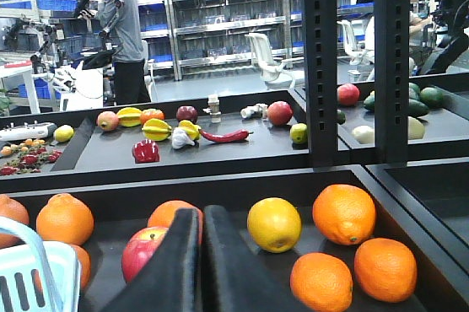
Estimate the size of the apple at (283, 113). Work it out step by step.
Actual size ≈ 7.4 cm
Edge pixels: (267, 113), (292, 113)
Size in pixels = 292 - 267 = 25 px
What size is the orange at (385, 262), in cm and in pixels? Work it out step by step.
Actual size ≈ 7.5 cm
Edge pixels: (385, 239), (385, 301)
Size in pixels = 301 - 239 = 62 px
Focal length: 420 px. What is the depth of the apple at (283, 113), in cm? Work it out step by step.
Distance = focal length · actual size / size in pixels = 420 · 7.4 / 25 = 124.3 cm
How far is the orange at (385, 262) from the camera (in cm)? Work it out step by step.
Distance = focal length · actual size / size in pixels = 420 · 7.5 / 62 = 50.8 cm
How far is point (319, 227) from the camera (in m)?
0.68
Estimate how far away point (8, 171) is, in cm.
108.6
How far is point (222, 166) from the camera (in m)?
0.93
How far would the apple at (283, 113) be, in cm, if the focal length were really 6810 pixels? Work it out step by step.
Distance = focal length · actual size / size in pixels = 6810 · 7.4 / 25 = 2015.8 cm
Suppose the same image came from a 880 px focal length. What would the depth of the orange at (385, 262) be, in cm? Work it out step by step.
Distance = focal length · actual size / size in pixels = 880 · 7.5 / 62 = 106.5 cm
